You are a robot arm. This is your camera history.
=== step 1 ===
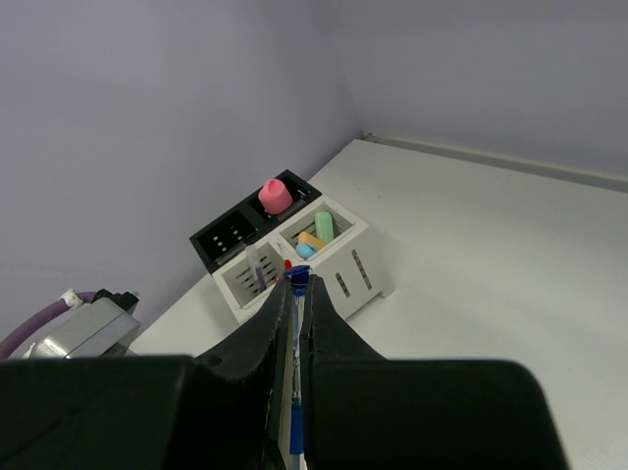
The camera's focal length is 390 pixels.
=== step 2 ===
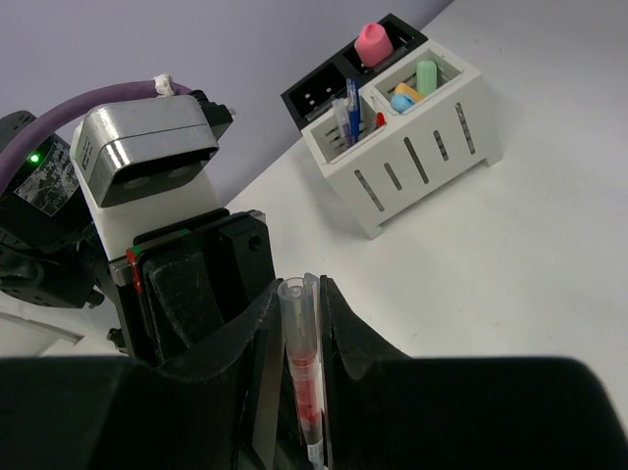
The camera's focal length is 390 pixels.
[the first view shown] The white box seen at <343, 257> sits 18.1 inches from the camera.
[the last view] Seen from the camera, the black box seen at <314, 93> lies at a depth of 21.9 inches.
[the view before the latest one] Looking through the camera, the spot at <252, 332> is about 3.6 inches away.
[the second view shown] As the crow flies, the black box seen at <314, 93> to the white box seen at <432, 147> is 8.3 inches.
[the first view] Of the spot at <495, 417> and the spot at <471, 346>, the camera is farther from the spot at <471, 346>.
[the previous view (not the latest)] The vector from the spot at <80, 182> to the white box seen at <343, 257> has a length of 15.8 inches.
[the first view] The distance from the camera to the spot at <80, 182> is 22.0 inches.
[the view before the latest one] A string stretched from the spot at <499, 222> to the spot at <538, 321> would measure 6.7 inches.
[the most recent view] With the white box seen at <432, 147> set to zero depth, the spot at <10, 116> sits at -9.2 inches.
